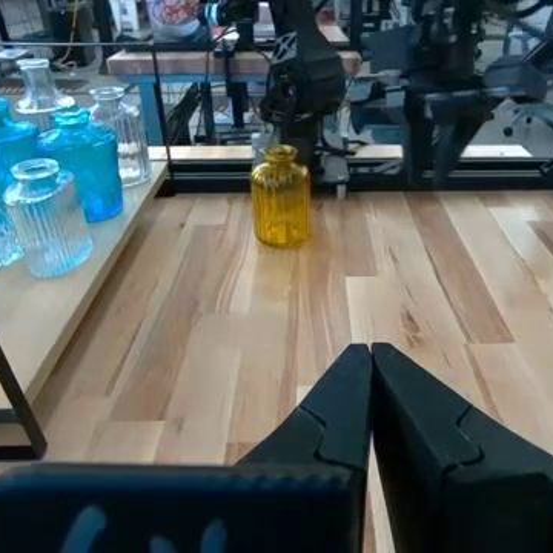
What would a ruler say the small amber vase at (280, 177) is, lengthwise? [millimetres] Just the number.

105

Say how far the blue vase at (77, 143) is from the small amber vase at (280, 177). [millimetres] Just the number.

186

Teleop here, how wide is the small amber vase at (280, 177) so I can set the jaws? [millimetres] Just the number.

59

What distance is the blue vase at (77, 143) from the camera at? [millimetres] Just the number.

440

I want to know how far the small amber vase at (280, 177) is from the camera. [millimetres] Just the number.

502

